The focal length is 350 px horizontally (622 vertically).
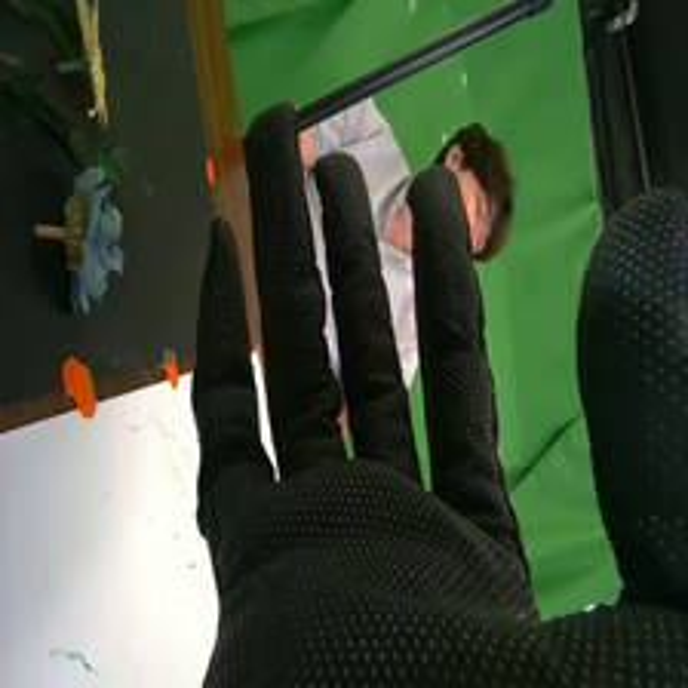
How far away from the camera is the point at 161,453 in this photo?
0.22 meters

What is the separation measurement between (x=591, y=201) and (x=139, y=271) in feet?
3.42

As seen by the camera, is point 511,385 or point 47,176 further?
point 511,385

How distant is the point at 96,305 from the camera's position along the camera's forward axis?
192 mm

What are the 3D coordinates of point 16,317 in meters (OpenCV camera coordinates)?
(-0.146, -0.006, 0.152)

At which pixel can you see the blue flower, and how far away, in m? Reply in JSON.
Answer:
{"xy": [96, 238], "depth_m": 0.171}

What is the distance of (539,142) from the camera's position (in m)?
0.89

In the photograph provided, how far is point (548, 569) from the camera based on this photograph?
3.478 ft

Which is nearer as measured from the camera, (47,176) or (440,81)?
(47,176)

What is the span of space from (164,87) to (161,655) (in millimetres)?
241

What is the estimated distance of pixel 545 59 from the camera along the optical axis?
85.4 centimetres

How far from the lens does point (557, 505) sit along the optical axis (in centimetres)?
104.4

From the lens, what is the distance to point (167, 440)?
0.23 m

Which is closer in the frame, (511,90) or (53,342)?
(53,342)

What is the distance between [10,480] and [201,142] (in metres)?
0.24

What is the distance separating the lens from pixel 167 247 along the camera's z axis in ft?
0.85

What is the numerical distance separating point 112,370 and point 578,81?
103.8 cm

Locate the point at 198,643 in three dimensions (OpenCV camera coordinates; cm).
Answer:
(-9.8, 11.2, 22.7)
